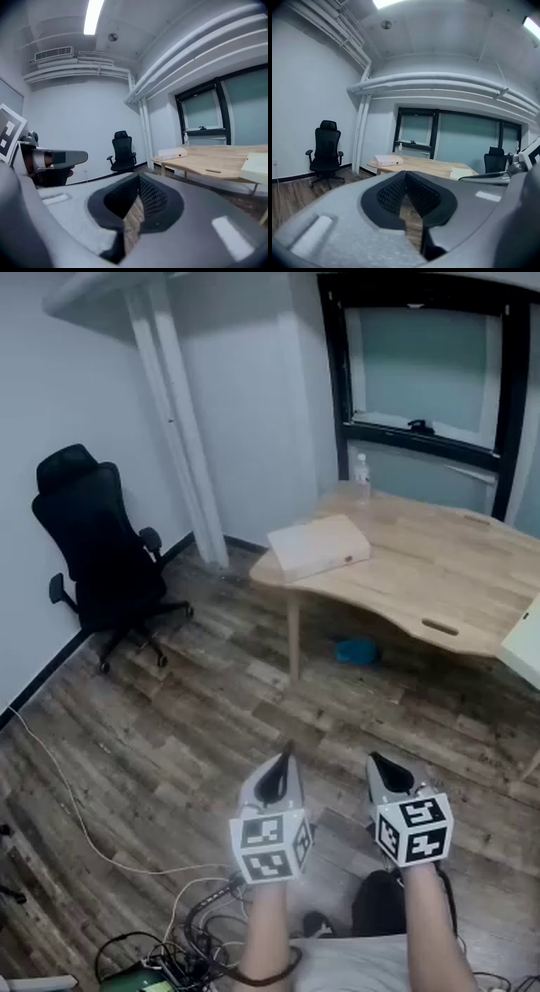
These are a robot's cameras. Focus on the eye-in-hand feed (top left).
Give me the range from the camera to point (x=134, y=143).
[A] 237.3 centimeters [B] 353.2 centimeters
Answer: [A]
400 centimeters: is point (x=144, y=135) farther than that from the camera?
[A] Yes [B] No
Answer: [B]
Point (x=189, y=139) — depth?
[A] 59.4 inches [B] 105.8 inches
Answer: [A]
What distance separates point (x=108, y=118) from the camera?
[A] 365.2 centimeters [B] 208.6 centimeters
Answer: [B]
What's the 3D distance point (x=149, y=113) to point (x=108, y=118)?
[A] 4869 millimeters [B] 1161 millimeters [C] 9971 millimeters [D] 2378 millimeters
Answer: [B]
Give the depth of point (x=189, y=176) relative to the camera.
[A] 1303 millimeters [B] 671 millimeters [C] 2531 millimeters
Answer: [A]
